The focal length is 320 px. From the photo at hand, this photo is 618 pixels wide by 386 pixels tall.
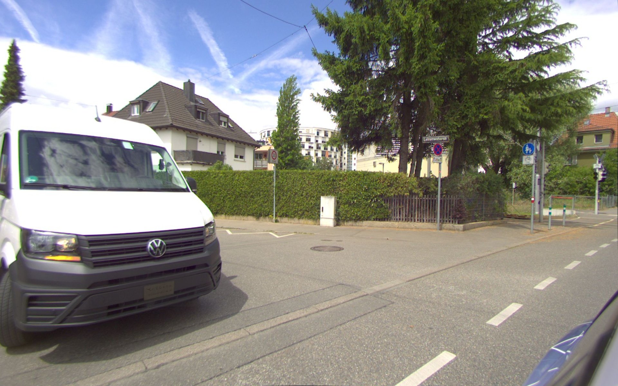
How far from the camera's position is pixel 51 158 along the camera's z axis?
14.6 feet

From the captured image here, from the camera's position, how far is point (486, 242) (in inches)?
351

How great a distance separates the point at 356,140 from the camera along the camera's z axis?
1482 centimetres

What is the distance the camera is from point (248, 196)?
49.2 ft

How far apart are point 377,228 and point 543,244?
16.0ft

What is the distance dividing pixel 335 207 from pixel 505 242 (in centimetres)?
590

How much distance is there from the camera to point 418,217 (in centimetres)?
1180

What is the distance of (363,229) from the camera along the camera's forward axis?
1170 cm

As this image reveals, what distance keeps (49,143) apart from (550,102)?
53.9ft

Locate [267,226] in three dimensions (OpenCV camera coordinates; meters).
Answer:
(-1.50, 1.46, 12.80)

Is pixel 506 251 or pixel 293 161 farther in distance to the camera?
pixel 293 161

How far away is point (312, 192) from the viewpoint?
1348 cm

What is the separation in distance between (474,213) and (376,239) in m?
5.03

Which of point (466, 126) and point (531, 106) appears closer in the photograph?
point (531, 106)

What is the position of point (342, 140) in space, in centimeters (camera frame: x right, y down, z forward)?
(163, -206, 1388)

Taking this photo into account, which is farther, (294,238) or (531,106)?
(531,106)

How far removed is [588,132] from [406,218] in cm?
4821

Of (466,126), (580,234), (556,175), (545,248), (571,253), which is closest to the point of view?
(571,253)

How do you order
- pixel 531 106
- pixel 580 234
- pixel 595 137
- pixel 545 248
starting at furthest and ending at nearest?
1. pixel 595 137
2. pixel 531 106
3. pixel 580 234
4. pixel 545 248

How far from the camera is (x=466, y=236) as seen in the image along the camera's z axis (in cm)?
968

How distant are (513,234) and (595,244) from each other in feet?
6.61

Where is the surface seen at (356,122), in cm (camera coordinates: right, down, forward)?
(214, -266, 1316)

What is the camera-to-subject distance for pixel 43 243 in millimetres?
2824
